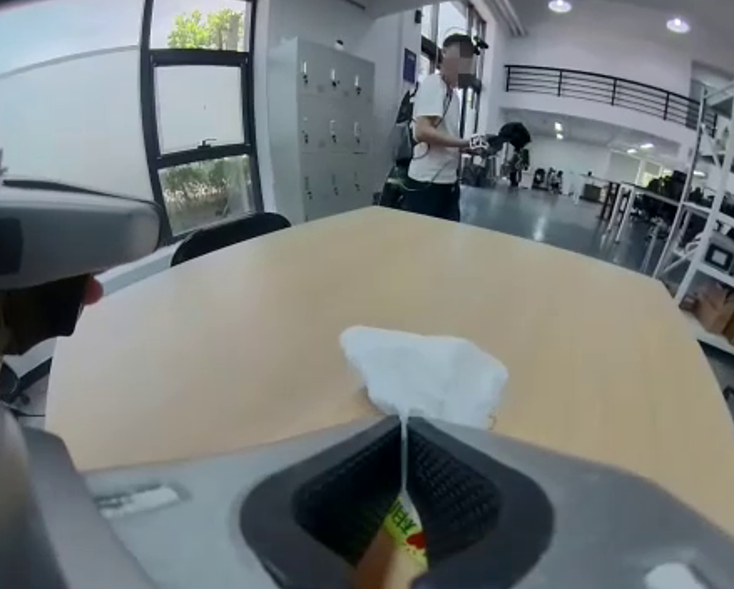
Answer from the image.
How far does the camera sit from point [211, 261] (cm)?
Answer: Approximately 53.3 centimeters.
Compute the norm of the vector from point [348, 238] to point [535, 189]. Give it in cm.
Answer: Approximately 506.8 centimeters.
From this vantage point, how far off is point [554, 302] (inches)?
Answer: Approximately 14.7 inches.
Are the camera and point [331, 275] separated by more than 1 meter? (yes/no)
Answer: No.
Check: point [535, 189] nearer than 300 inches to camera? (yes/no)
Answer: Yes.
